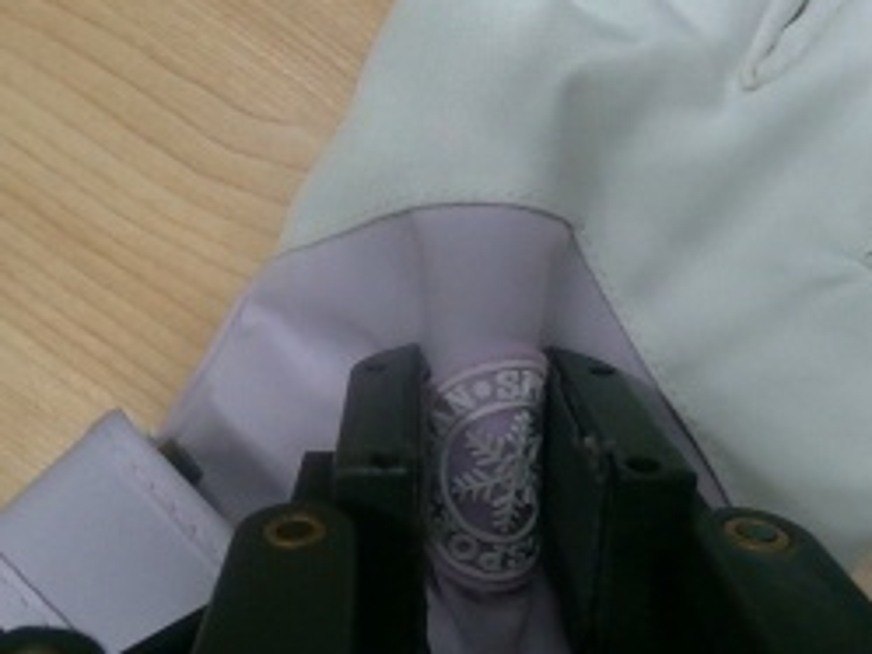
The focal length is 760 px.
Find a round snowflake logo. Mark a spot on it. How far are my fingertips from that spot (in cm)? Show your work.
Where the fingertips would meet: pixel (464, 439), depth ≈ 11.2 cm
Round snowflake logo: pixel (488, 487), depth ≈ 10.0 cm
Forward = object depth - fingertip depth = 10.0 - 11.2 = -1.2 cm
Right of the fingertips ≈ 0.2 cm
Down from the fingertips ≈ 0.6 cm
Straight-line distance = √(forward² + right² + down²) = √((-1.2)² + 0.2² + 0.6²) = 1.4 cm
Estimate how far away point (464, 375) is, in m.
0.11
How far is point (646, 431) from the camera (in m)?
0.09
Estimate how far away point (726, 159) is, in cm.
16.0
